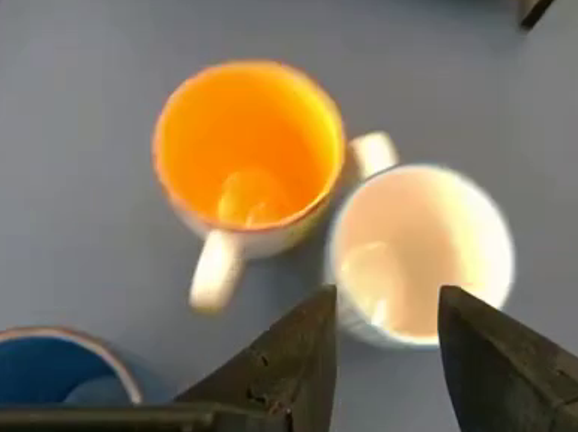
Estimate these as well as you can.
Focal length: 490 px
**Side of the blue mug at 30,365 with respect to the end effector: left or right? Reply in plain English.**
Relative to the gripper, the blue mug at 30,365 is on the left.

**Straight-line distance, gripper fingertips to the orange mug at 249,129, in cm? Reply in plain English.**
The distance from the fingertips to the orange mug at 249,129 is 17.9 cm.

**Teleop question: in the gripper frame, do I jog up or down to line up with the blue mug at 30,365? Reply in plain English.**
In the end effector's frame, the vertical direction toward the blue mug at 30,365 is down.

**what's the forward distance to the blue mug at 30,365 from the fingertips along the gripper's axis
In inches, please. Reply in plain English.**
For the fingertips to be even with the blue mug at 30,365, the arm must advance 3.1 in.

